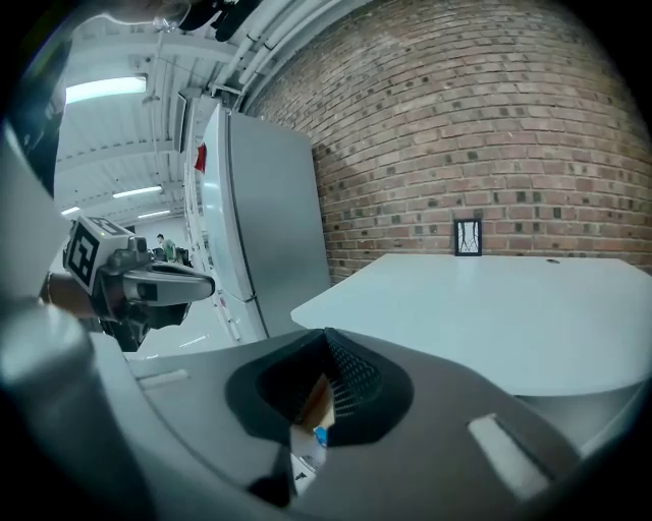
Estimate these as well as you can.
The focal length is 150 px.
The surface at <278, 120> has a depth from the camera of 1.049 m.
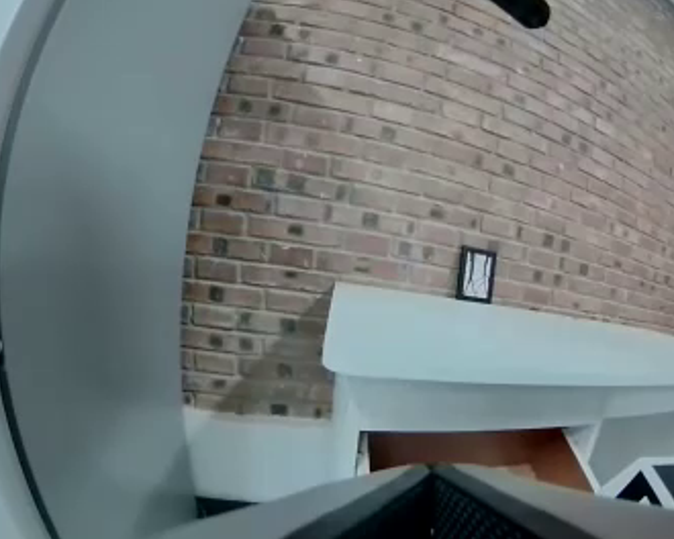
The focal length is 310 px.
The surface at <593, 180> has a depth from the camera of 0.809 m.
